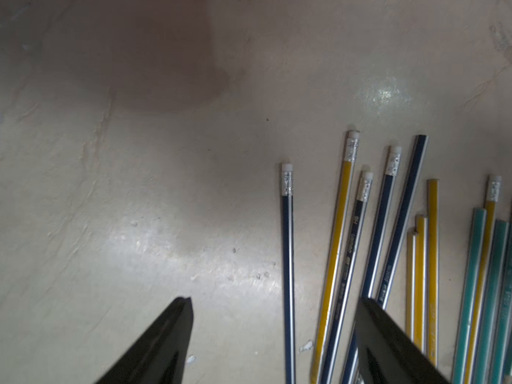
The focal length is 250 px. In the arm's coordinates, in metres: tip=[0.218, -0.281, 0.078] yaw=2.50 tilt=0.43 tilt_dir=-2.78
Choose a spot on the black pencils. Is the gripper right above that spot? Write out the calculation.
Black pencils: at (288, 262)
Where the gripper would land: (254, 248)
Gap right in the picture ≈ 0.021 m
Gap up in the picture ≈ -0.010 m
Picture right, in the arm's axes = (cos(yaw), sin(yaw)) = (cos(2.50), sin(2.50)) = (-0.801, 0.598)
Picture up, in the arm's axes = (-sin(yaw), cos(yaw)) = (-0.598, -0.801)
Move = gap right × picture right + gap up × picture up = 0.021 × (-0.801, 0.598) + (-0.010) × (-0.598, -0.801) = (-0.011, 0.021) m
Goal = tip + move = (0.218, -0.281) + (-0.011, 0.021) = (0.207, -0.260) m
Length of the move = √((-0.011)² + 0.021²) = 0.024 m
Lined up (within 0.02 m)? 0.024 ≥ 0.02, so no
